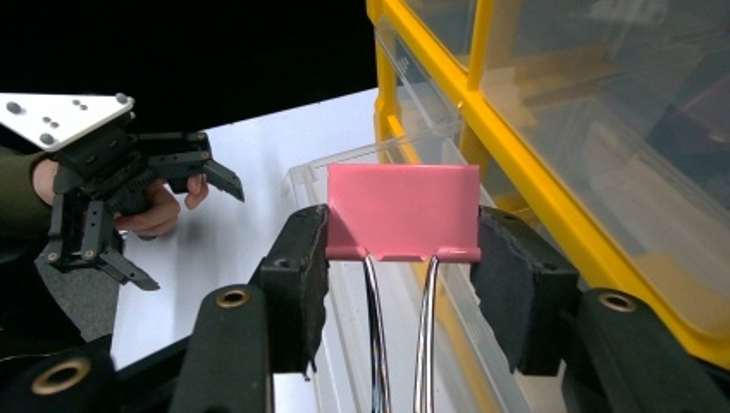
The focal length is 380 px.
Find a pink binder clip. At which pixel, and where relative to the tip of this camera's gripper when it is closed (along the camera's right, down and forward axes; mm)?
(402,212), offset (0, -5, -24)

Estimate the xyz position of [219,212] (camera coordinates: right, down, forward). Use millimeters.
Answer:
(-165, 7, 426)

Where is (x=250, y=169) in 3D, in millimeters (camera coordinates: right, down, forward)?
(-142, -46, 467)

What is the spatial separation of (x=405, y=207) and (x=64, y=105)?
27.6cm

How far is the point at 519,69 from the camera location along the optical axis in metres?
0.131

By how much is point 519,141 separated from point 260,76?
0.655 meters

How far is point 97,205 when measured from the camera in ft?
0.913

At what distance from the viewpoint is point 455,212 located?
0.088m

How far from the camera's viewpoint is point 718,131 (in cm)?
7.5

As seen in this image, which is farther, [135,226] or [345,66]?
[345,66]

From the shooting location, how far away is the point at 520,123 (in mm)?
137

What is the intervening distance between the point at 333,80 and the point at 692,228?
0.720m

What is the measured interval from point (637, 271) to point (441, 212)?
0.059m

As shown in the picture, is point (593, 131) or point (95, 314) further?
point (95, 314)

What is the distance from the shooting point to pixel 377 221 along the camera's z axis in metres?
0.089

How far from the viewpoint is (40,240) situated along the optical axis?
14.73 inches

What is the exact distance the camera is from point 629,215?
0.100 metres

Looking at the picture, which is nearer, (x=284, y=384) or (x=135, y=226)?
(x=284, y=384)
